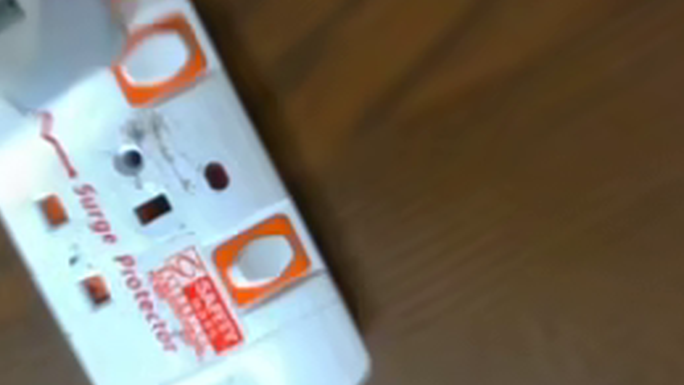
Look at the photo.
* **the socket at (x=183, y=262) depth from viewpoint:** 0.205 meters
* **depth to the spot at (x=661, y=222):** 0.237 meters
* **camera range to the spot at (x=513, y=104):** 0.233 meters
